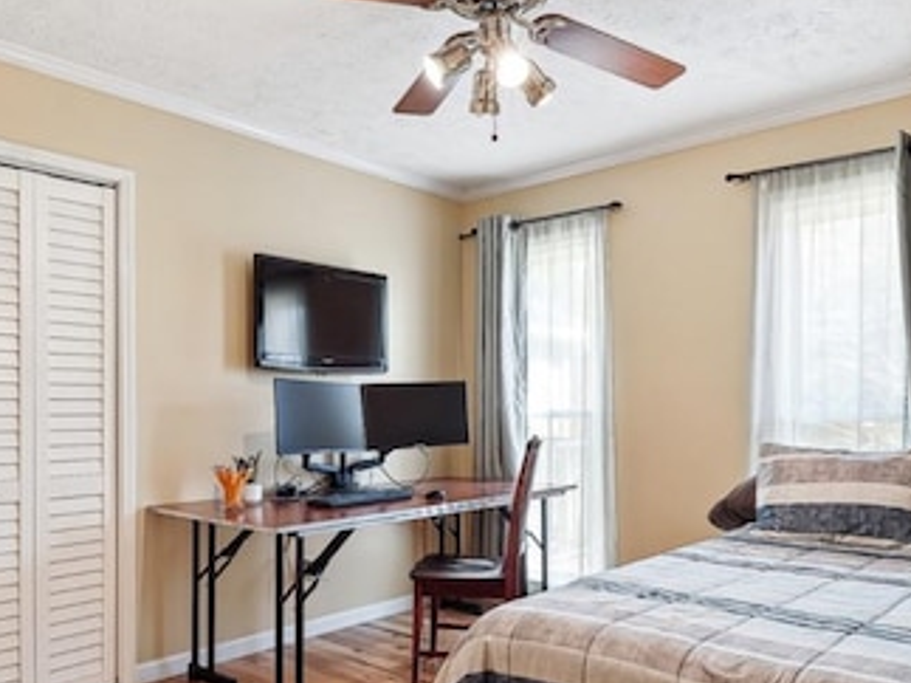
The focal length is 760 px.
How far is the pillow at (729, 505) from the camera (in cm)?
308.7
